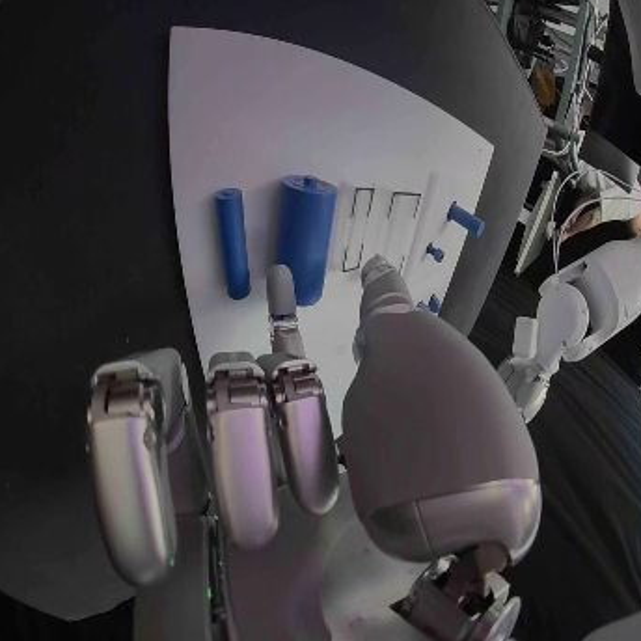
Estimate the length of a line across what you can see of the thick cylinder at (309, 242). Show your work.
Physical span ≈ 3.0 cm
Edge pixels: (278, 239), (330, 244)
Span in the image = √((330 - 278)² + (244 - 239)²) = 52 px
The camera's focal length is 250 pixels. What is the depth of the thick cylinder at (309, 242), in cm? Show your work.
Distance = focal length · physical span / span in the image = 250 · 3.0 / 52 = 14.4 cm
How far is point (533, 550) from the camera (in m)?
0.663
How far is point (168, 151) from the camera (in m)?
0.090
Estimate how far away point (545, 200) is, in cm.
129.9
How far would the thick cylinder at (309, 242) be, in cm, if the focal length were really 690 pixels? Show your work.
Distance = focal length · physical span / span in the image = 690 · 3.0 / 52 = 39.8 cm
